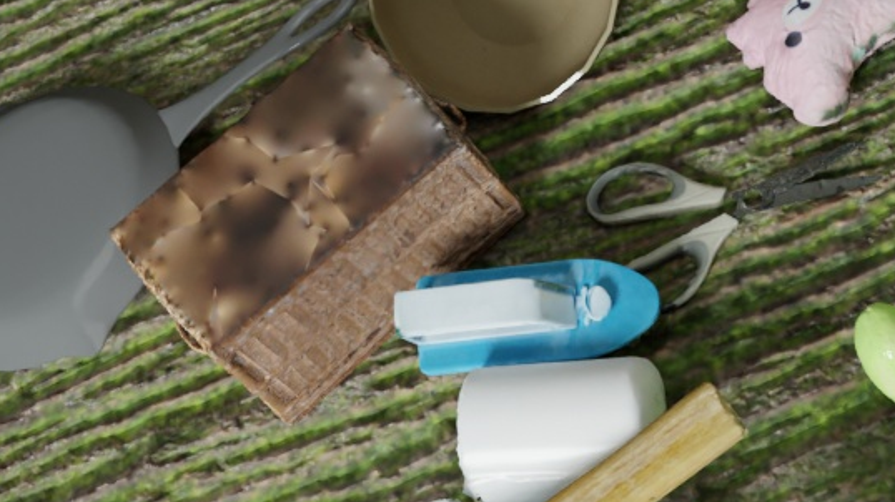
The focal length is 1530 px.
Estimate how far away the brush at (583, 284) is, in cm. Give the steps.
Edges: (397, 330), (660, 299)
Actual size parallel to the image plane ≈ 14.2 cm
Size in the image = √((660 − 397)² + (330 − 299)²) = 265 px
Distance from the camera = focal length × actual size / size in the image = 1530 × 14.2 / 265 = 82.0 cm
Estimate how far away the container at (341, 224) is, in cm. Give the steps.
Edges: (186, 342), (443, 108)
Actual size parallel to the image plane ≈ 19.4 cm
Size in the image = √((443 − 186)² + (342 − 108)²) = 348 px
Distance from the camera = focal length × actual size / size in the image = 1530 × 19.4 / 348 = 85.3 cm
